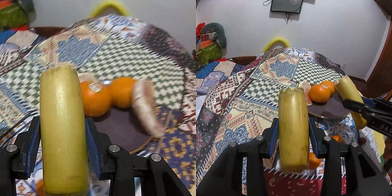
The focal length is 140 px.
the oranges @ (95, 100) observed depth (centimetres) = 21.6
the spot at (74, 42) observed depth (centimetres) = 42.1
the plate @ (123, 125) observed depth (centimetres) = 23.4
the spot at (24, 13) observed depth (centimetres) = 126.0
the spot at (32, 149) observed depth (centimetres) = 7.5
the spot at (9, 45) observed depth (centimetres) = 73.0
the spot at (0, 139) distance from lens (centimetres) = 19.3
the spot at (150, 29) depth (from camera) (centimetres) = 48.0
